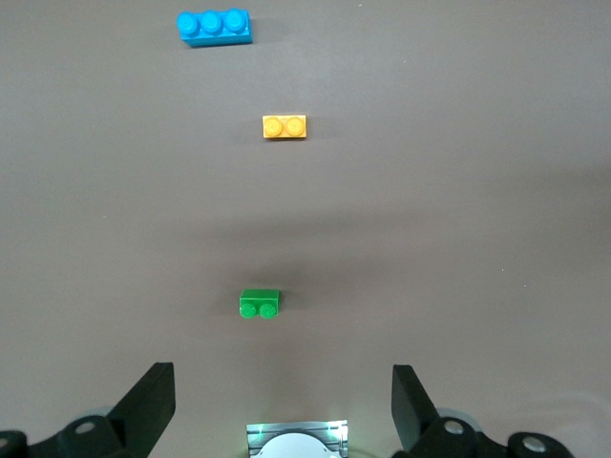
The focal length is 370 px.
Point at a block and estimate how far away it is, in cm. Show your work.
Pixel: (213, 28)
Edges: (179, 30), (249, 25)
Size in pixels = √((249 - 179)² + (30 - 25)²) = 70 px
True size ≈ 9.4 cm
Depth = focal length · true size / size in pixels = 370 · 9.4 / 70 = 49.7 cm
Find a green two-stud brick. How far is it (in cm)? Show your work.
Pixel: (262, 302)
Edges: (240, 304), (279, 304)
Size in pixels = 279 - 240 = 39 px
True size ≈ 6.3 cm
Depth = focal length · true size / size in pixels = 370 · 6.3 / 39 = 59.8 cm
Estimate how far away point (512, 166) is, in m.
0.591
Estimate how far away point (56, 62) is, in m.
0.540
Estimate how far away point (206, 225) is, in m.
0.609
